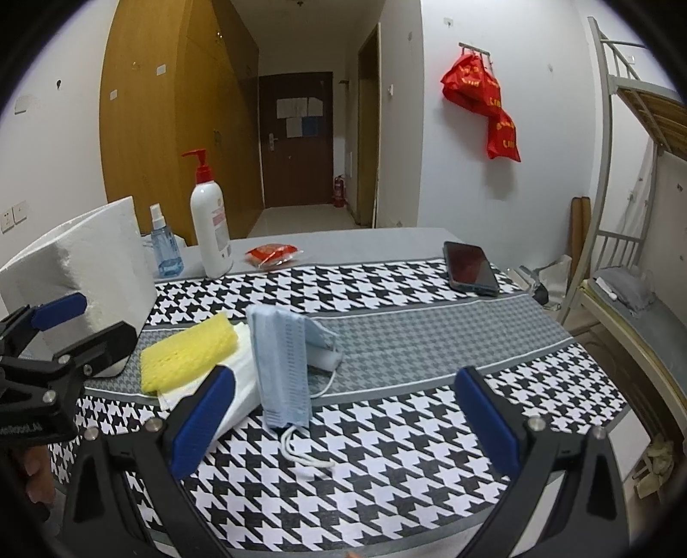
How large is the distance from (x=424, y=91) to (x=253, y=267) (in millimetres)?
1214

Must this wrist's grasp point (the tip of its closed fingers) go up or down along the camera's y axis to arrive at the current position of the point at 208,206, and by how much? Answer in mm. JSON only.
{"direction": "up", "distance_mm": 157}

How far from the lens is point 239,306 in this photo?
31.4cm

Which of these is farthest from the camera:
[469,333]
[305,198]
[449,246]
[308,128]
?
[305,198]

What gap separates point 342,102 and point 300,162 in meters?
1.079

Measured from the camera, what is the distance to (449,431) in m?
0.171

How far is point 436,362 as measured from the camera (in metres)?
0.234

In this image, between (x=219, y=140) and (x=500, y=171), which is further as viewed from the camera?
(x=219, y=140)

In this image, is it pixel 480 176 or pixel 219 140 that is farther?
pixel 219 140

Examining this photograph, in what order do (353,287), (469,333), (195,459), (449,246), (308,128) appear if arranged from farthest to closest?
1. (308,128)
2. (449,246)
3. (353,287)
4. (469,333)
5. (195,459)

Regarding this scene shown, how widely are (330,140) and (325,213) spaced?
1.121 m

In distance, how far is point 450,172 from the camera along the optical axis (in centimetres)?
119.5

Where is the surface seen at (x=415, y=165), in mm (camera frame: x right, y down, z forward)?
(375, -668, 1239)

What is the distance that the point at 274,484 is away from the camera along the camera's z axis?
0.137 metres

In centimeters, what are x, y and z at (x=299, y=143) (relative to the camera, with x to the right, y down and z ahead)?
(-63.2, -210.4, 325.7)

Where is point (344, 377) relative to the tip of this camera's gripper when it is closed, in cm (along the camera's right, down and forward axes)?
(-0.1, 3.8, 9.4)

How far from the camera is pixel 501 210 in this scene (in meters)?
1.334

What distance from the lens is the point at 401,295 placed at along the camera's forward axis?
334 millimetres

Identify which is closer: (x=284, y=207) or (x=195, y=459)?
(x=195, y=459)

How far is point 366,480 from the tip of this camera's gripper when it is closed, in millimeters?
91

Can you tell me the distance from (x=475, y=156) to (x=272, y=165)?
118.91 inches

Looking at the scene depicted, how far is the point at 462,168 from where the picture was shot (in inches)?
46.63

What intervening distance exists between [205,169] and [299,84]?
3680mm

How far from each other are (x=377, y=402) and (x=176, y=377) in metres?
0.178

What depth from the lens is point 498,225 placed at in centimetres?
138.6

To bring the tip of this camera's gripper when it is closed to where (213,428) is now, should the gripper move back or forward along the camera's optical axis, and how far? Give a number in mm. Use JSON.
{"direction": "back", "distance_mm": 48}

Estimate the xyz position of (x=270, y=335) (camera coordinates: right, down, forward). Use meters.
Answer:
(-0.049, 0.028, 0.167)
